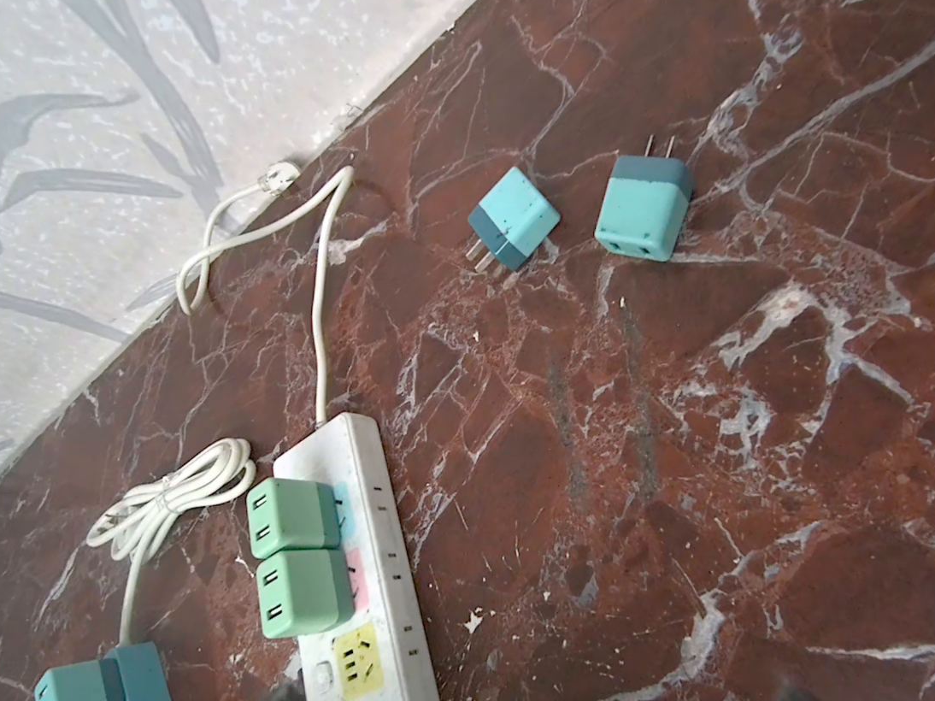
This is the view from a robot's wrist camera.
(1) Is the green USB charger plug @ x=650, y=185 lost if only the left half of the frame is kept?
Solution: yes
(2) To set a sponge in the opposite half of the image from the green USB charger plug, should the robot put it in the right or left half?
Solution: left
